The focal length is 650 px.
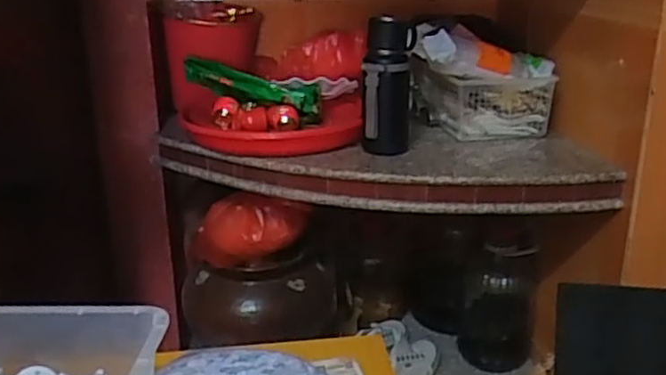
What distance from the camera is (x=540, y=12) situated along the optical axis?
120.9 centimetres

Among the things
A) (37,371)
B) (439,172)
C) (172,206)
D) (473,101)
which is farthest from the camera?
(172,206)

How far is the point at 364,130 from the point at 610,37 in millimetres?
483

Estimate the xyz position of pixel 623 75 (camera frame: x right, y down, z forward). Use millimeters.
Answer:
(533, -205, 1163)

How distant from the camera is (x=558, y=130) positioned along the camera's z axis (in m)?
1.187

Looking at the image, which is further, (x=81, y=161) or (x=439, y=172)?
(x=81, y=161)

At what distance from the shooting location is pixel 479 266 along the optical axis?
1475 millimetres

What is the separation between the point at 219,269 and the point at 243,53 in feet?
1.543

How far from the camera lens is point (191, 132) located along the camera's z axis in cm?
114.0

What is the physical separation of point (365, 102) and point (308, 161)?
5.43 inches

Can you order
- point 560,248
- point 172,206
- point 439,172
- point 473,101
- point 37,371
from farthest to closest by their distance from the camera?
point 172,206
point 560,248
point 473,101
point 439,172
point 37,371

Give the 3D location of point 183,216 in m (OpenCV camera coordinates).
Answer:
(-0.337, 0.066, 1.489)

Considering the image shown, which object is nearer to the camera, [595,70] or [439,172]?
[439,172]

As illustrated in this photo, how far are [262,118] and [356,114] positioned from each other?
22.9 centimetres

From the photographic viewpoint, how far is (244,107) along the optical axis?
47.28 inches

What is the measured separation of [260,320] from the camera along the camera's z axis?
1242mm

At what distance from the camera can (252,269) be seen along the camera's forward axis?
1.250 meters

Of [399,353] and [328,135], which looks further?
[399,353]

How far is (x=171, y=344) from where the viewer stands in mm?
1453

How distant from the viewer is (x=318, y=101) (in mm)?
1181

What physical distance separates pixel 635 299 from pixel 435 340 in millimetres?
792

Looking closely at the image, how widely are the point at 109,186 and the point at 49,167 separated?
115mm

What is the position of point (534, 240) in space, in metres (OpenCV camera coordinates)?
(0.410, 0.107, 1.305)
